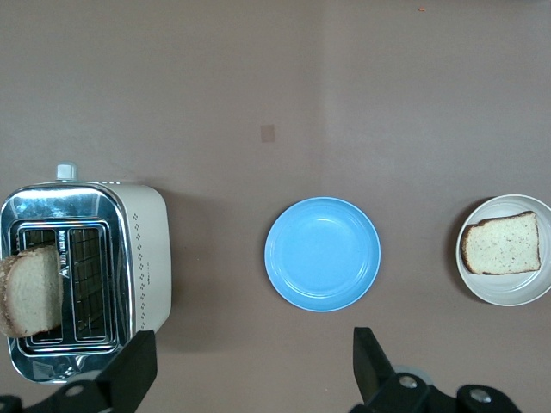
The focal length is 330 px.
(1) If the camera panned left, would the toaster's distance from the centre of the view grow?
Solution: no
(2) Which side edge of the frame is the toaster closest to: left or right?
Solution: left
